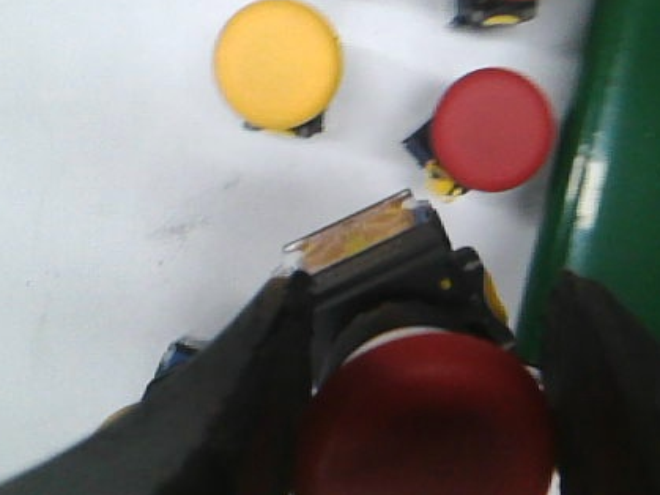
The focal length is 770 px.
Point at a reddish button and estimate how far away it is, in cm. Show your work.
Location: (426, 448)
Endpoints: (298, 450), (552, 450)
Span in the image = 552 - 298 = 254 px
Physical span ≈ 3.7 cm
Distance = focal length · physical span / span in the image = 770 · 3.7 / 254 = 11.2 cm
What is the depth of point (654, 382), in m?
0.089
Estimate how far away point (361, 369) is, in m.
0.111
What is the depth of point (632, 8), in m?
0.245
